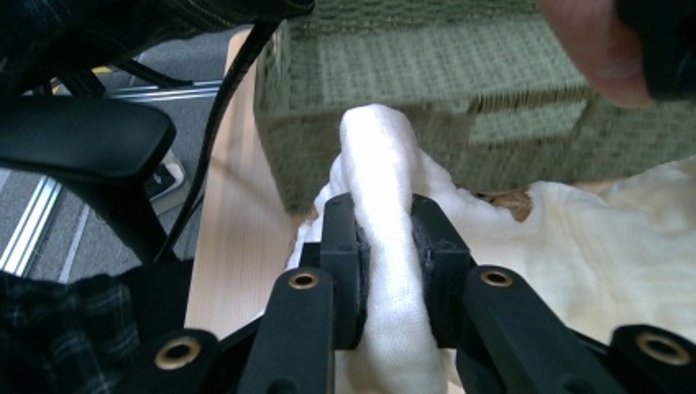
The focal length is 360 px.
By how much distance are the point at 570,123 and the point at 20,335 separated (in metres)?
0.48

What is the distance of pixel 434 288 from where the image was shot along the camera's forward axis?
0.254 feet

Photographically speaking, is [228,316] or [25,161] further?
[25,161]

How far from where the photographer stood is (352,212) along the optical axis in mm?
93

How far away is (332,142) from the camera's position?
0.25m

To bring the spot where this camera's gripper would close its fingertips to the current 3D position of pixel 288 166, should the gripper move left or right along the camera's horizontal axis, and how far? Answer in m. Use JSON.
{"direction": "left", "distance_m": 0.052}

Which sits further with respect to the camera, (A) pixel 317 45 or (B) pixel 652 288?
(A) pixel 317 45

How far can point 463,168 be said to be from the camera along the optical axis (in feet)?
0.95

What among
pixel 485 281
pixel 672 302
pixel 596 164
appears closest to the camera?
pixel 485 281

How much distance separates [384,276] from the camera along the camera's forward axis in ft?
0.27

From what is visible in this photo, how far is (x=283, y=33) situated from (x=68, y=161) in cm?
24.5

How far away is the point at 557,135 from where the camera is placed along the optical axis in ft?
0.89

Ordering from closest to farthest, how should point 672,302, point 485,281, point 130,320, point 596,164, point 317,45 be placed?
point 485,281, point 672,302, point 596,164, point 130,320, point 317,45

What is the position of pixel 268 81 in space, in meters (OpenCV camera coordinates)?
(-0.057, -0.083, 0.257)

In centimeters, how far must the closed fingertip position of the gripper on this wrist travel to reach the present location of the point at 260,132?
14.1

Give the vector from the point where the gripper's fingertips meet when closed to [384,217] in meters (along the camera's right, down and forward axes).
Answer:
(0.001, -0.001, -0.022)

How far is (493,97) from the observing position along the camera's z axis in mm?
229

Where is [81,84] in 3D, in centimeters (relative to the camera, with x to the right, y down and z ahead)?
(-96.1, -40.5, 127.8)

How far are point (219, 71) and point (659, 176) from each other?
57.06 inches

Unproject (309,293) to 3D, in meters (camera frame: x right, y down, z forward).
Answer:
(-0.007, 0.018, 0.065)

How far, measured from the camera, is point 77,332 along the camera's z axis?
12.37 inches

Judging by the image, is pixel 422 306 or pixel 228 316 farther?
pixel 228 316

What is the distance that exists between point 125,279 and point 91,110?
180 mm

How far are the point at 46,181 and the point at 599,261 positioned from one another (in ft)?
4.85

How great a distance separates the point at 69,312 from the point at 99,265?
80.0 cm

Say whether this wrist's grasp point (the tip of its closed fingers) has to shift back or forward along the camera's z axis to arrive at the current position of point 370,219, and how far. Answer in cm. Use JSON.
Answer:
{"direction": "back", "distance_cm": 2.1}

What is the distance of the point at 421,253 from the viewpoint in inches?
3.30
